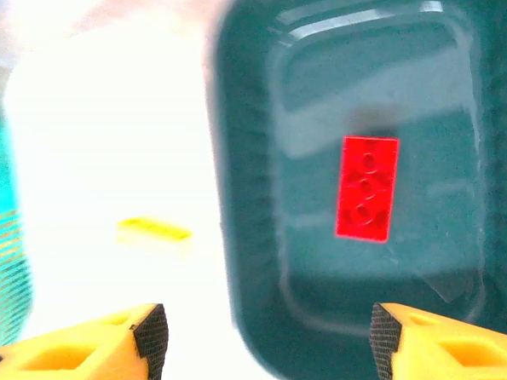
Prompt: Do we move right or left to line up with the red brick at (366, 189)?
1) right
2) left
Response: 1)

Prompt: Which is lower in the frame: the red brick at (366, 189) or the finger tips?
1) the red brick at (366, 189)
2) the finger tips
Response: 2)

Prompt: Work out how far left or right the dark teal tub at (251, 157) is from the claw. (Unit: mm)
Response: 11 mm to the left

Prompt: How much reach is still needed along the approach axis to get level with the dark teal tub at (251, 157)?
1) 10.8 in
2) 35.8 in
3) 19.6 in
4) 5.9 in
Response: 4)

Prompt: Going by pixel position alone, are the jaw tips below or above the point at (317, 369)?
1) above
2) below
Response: 1)

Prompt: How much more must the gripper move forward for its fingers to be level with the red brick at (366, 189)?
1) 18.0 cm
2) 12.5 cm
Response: 2)

